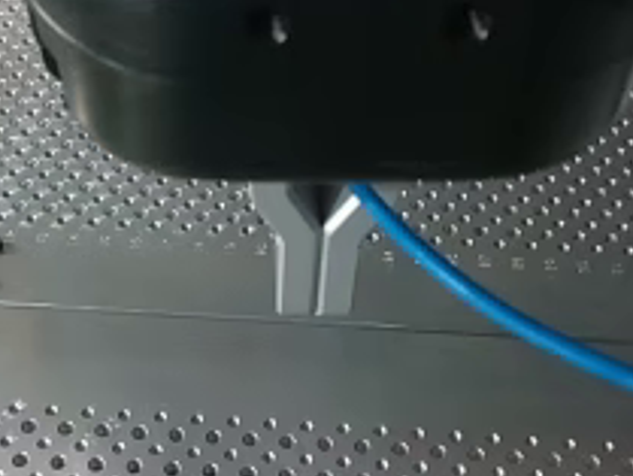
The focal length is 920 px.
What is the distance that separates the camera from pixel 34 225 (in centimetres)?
57.5

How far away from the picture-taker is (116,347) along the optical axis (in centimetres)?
52.0

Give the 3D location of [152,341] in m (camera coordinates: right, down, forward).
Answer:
(-0.094, 0.060, 0.524)

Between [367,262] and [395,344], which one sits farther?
[367,262]

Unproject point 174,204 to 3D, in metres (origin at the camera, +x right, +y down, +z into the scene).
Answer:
(-0.093, -0.022, 0.596)

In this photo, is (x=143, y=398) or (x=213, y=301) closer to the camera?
(x=143, y=398)

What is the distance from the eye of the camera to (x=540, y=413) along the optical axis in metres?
0.513

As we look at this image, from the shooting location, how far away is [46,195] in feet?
1.946

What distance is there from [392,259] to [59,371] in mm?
214

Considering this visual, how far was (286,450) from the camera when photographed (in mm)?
486

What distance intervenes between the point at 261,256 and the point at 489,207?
6.12 inches

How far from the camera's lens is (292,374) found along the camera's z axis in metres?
0.518

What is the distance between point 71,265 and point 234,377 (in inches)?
5.09

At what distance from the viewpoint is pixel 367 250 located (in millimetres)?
584

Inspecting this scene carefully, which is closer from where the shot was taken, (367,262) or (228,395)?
(228,395)

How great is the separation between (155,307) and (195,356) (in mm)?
42

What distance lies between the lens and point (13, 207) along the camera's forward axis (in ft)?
1.918
